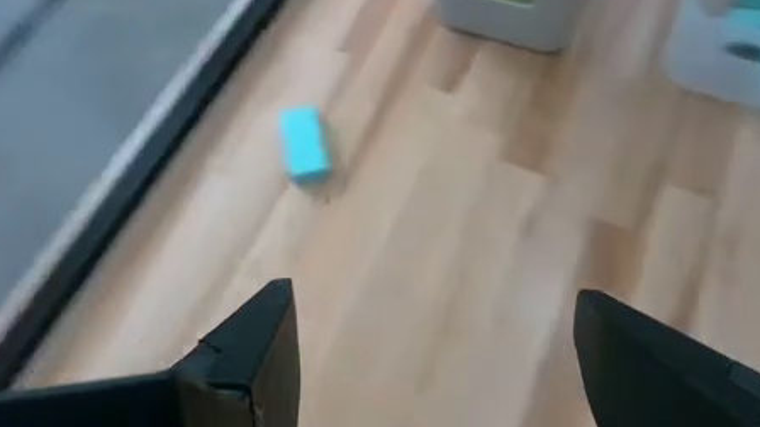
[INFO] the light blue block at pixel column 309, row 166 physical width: 32 mm
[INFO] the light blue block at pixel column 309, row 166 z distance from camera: 413 mm
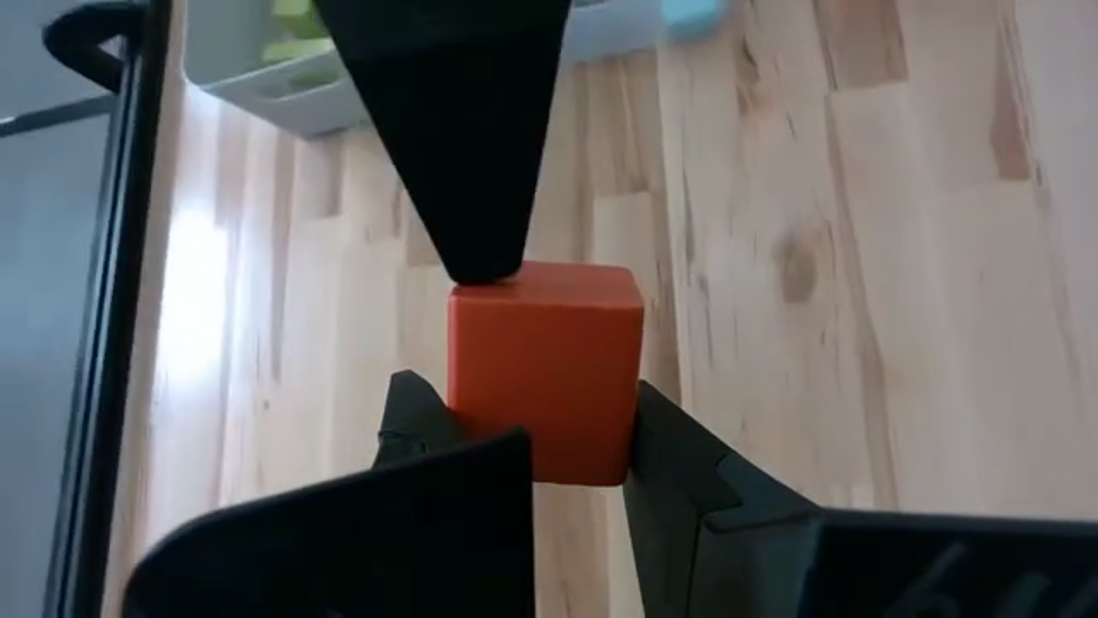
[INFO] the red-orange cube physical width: 29 mm
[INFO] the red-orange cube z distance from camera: 84 mm
